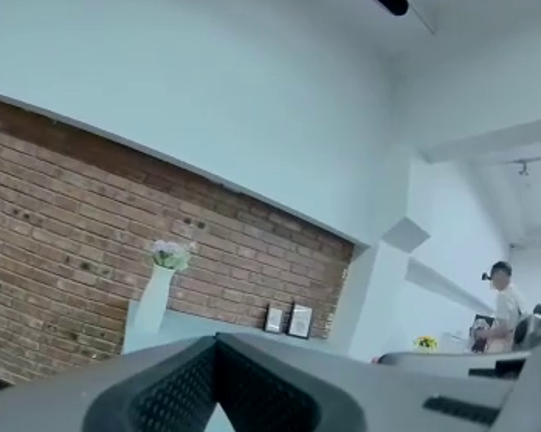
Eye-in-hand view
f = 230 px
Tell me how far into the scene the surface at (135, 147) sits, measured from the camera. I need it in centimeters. Approximately 86.8 centimeters
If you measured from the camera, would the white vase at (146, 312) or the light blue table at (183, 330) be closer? The white vase
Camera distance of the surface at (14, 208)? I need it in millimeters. Approximately 626 millimeters
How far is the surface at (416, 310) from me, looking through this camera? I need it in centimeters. Approximately 208.2 centimeters
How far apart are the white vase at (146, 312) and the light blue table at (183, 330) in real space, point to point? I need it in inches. Approximately 8.6 inches
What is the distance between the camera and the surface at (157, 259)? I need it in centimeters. Approximately 68.9 centimeters
